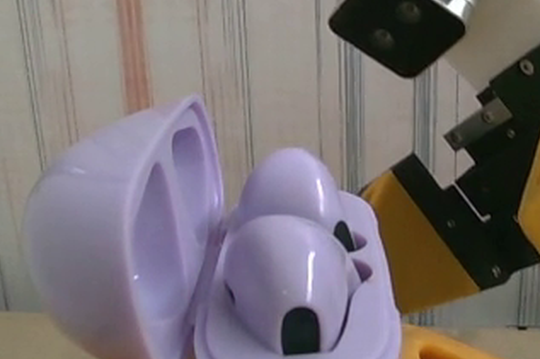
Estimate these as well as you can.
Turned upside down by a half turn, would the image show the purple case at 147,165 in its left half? no
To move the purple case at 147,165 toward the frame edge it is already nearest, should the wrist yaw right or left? right
